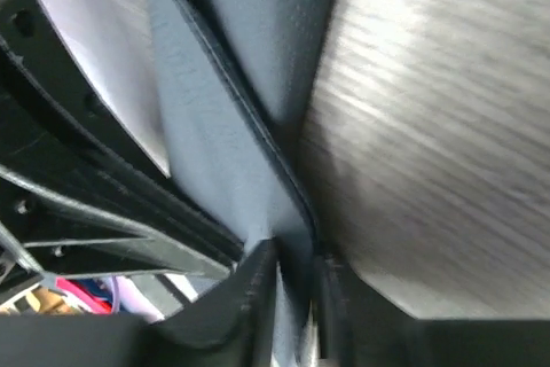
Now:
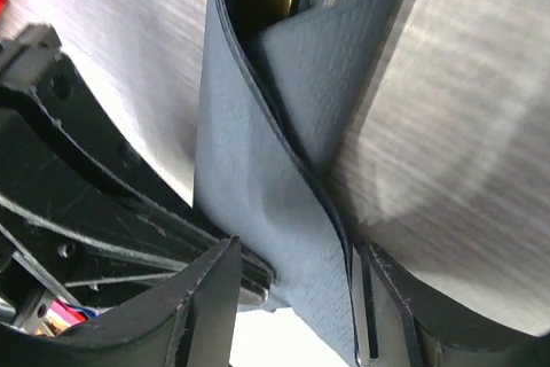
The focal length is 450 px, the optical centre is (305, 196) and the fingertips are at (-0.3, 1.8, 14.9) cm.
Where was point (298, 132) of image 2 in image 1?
[254, 84]
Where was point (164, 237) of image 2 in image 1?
[126, 196]
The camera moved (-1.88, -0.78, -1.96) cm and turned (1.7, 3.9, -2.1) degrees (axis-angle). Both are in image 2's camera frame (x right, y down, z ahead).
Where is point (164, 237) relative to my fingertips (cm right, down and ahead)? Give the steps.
Same point in image 1: (126, 196)
Lens distortion: small
Without the rotation = (126, 196) rotated by (-1.7, -3.9, 2.1) degrees = (89, 202)
Disparity in x = 89 − 164 = -75 px
Pixels from centre = 89 − 305 = -216 px
Depth = (focal length × move right − pixels from centre × move ahead) / disparity = (450 × (-1.88) − (-216) × (-1.96)) / (-75) = (-846 − 423.36) / (-75) = -1269.36 / (-75) = 16.9 cm
Right of the camera = (x − centre x) × depth / focal length = (164 − 305) × 16.9 / 450 = -5.3 cm
Down from the camera = (y − centre y) × depth / focal length = (237 − 196) × 16.9 / 450 = 1.5 cm
From the fingertips = (right, down, depth) − fingertips = (-5.3, 1.5, 16.9) − (-0.3, 1.8, 14.9) = (-5.0, -0.3, 2.0) cm
Between the fingers? no
